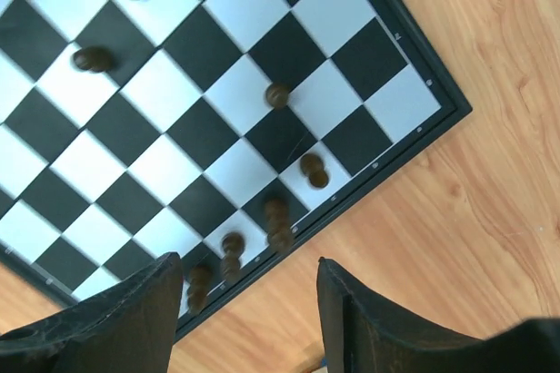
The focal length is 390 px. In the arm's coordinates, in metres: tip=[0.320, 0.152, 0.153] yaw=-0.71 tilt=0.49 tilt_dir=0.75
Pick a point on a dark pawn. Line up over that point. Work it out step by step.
Dark pawn: at (92, 58)
Where the gripper would land: (245, 173)
Offset right in the picture ≈ -0.083 m
Offset up in the picture ≈ 0.074 m
Picture right, in the arm's axes = (cos(yaw), sin(yaw)) = (cos(-0.71), sin(-0.71)) = (0.758, -0.652)
Picture up, in the arm's axes = (-sin(yaw), cos(yaw)) = (0.652, 0.758)
Move = offset right × picture right + offset up × picture up = -0.083 × (0.758, -0.652) + 0.074 × (0.652, 0.758) = (-0.015, 0.110) m
New position = tip + move = (0.320, 0.152) + (-0.015, 0.110) = (0.305, 0.262) m
Distance to move = √((-0.015)² + 0.110²) = 0.111 m
Already lined up (within 0.02 m)? 0.111 ≥ 0.02, so no
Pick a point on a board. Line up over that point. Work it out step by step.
Board: at (95, 171)
Where the gripper would land: (245, 173)
Offset right in the picture ≈ -0.100 m
Offset up in the picture ≈ 0.004 m
Picture right, in the arm's axes = (cos(yaw), sin(yaw)) = (cos(-0.71), sin(-0.71)) = (0.758, -0.652)
Picture up, in the arm's axes = (-sin(yaw), cos(yaw)) = (0.652, 0.758)
Move = offset right × picture right + offset up × picture up = -0.100 × (0.758, -0.652) + 0.004 × (0.652, 0.758) = (-0.073, 0.068) m
New position = tip + move = (0.320, 0.152) + (-0.073, 0.068) = (0.247, 0.220) m
Distance to move = √((-0.073)² + 0.068²) = 0.100 m
Already lined up (within 0.02 m)? 0.100 ≥ 0.02, so no
